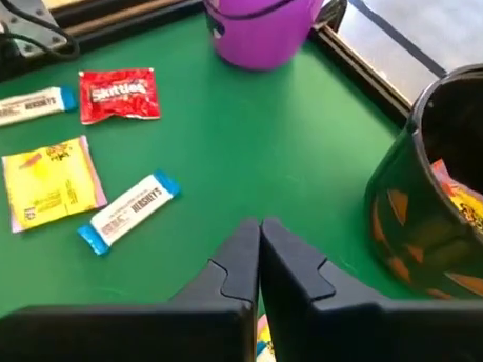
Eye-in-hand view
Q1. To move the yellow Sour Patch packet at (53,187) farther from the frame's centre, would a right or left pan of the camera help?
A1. right

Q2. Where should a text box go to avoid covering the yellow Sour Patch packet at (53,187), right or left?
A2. right

